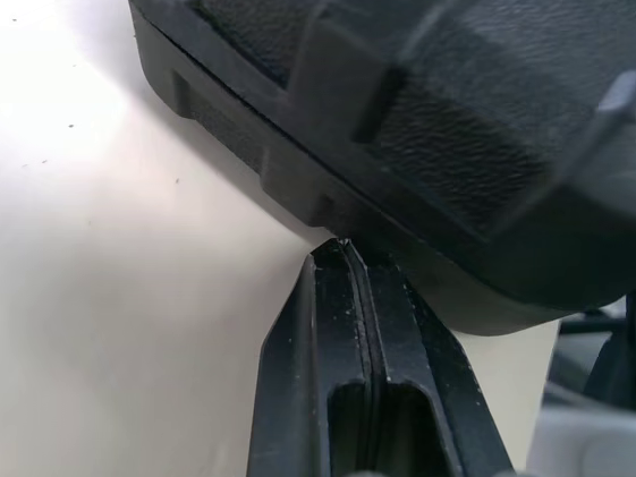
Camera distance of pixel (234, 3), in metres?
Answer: 0.073 m.
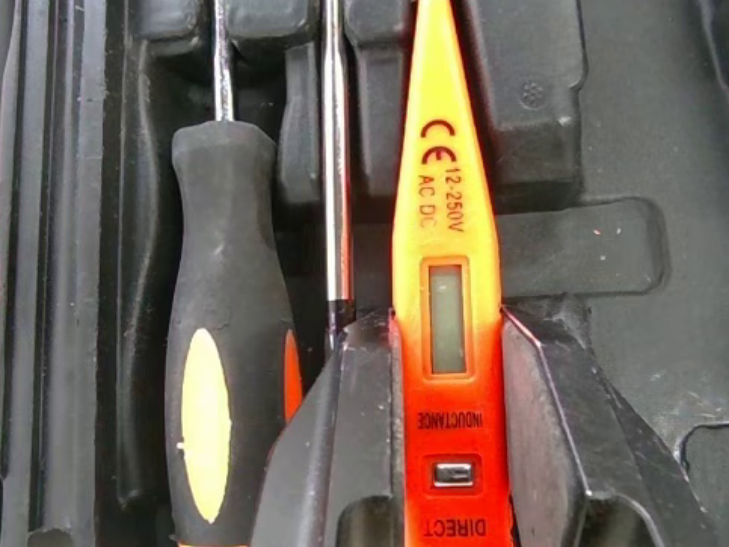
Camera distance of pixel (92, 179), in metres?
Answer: 0.106 m.
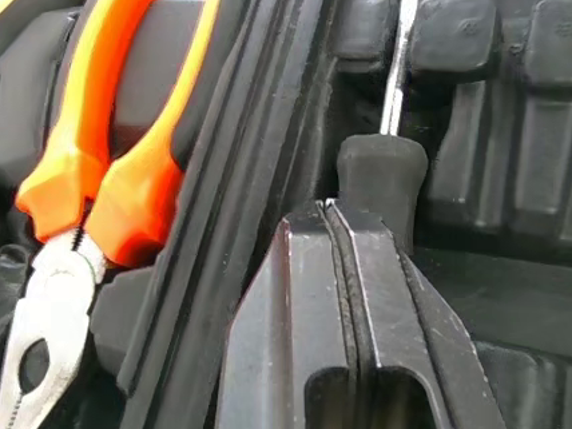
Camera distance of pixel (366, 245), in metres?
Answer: 0.077 m.
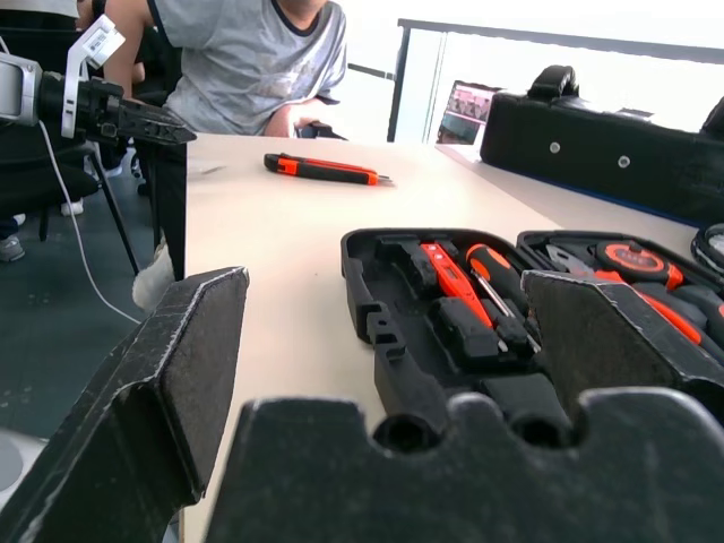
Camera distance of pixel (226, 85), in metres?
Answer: 1.063 m.
